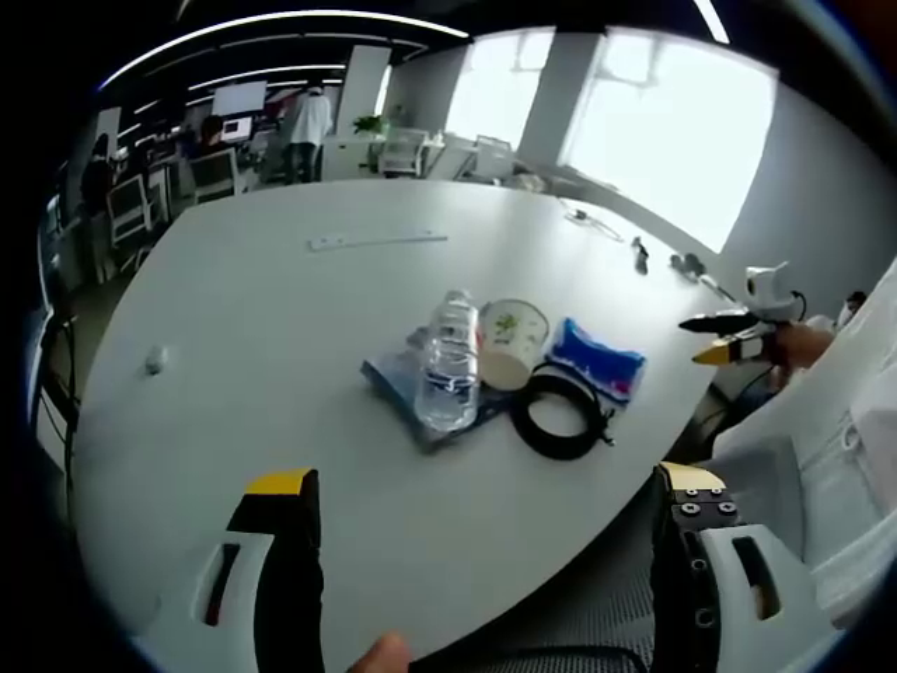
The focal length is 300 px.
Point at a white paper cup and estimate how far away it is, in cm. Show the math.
Pixel: (512, 323)
Edge pixels: (512, 389), (515, 301)
Size in the image = √((515 − 512)² + (389 − 301)²) = 88 px
Real size ≈ 9.5 cm
Distance from the camera = focal length × real size / size in the image = 300 × 9.5 / 88 = 32.4 cm
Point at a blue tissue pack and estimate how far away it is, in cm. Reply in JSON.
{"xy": [611, 370], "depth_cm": 37.0}
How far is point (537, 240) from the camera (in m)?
0.757
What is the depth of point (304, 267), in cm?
41.5
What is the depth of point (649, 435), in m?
0.320
